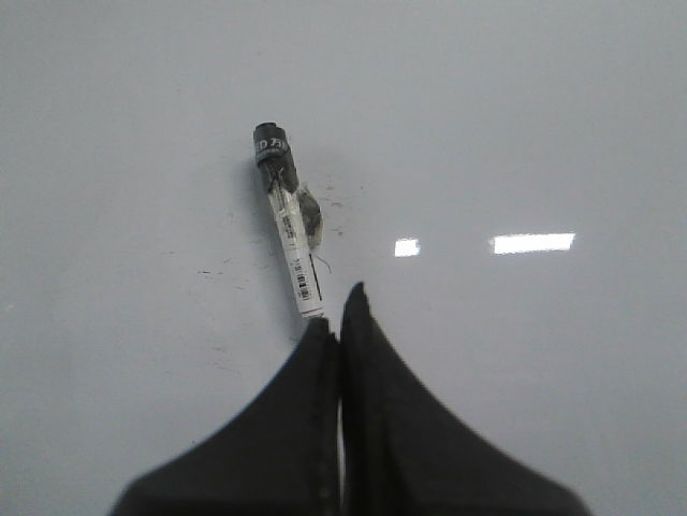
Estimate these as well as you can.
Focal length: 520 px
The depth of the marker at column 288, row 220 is 11.8 inches.
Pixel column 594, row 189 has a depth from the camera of 12.8 inches.
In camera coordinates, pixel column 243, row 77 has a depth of 13.3 inches.
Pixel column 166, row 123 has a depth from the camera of 13.2 inches.
